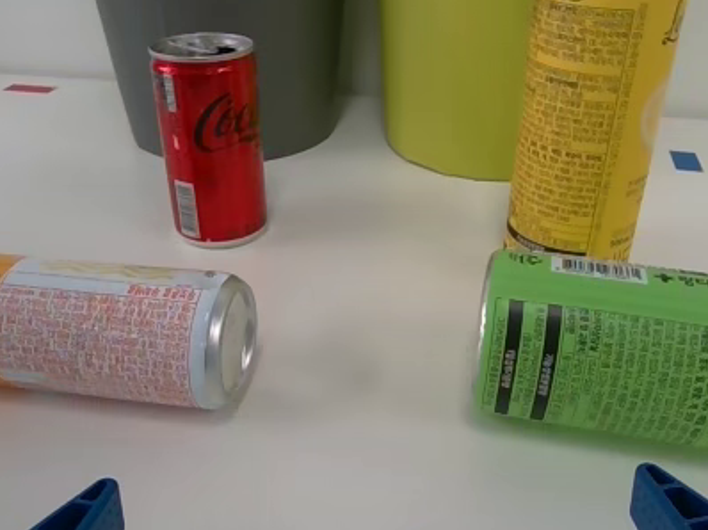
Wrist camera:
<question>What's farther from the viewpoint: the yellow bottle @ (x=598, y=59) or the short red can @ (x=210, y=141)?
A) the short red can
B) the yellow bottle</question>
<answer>A</answer>
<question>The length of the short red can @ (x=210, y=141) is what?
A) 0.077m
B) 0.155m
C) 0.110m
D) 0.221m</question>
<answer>C</answer>
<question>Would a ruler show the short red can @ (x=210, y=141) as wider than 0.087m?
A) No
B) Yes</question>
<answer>A</answer>
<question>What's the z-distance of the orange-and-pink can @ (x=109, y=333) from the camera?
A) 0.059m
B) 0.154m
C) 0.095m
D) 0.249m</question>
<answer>D</answer>
